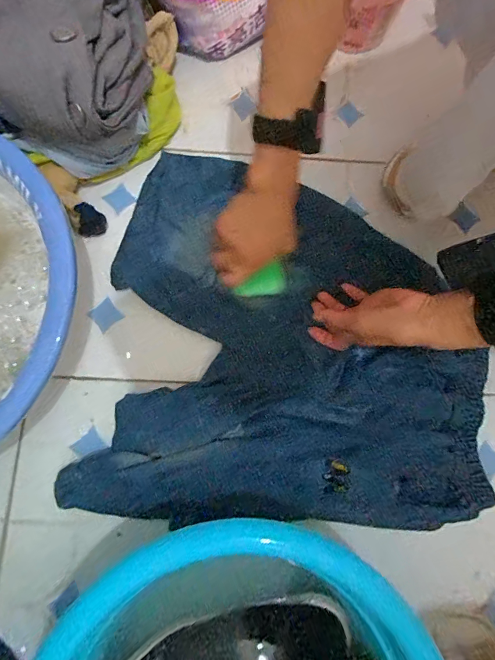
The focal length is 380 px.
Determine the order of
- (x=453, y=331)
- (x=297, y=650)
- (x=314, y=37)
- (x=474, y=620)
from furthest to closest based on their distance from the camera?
(x=474, y=620) → (x=297, y=650) → (x=453, y=331) → (x=314, y=37)

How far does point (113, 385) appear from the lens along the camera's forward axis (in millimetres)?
439

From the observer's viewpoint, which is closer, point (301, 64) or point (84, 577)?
point (301, 64)

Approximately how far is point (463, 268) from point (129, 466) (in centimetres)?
36.5

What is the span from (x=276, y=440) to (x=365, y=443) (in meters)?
0.097

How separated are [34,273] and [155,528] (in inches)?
11.75

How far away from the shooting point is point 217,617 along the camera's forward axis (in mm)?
386

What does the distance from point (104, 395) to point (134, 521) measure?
0.448 ft

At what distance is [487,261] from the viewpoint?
304mm

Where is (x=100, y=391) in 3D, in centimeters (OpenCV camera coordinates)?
(-16.7, 6.6, 43.8)

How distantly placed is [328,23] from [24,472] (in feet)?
1.710

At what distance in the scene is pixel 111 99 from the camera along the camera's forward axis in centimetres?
36.3

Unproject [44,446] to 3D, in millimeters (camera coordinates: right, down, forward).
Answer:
(-224, 124, 429)

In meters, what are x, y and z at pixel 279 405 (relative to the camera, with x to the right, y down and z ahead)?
(0.036, 0.082, 0.442)

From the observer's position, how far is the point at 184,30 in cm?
45.1

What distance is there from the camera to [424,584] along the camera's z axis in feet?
1.449

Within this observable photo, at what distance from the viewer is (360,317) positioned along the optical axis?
1.200 ft

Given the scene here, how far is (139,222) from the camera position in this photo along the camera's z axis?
45.5cm

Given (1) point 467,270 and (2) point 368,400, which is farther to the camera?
(2) point 368,400

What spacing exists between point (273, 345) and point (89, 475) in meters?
0.236

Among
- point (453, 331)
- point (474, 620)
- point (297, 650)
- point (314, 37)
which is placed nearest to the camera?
point (314, 37)

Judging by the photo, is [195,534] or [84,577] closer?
[195,534]

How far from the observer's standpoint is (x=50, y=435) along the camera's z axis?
43.0cm
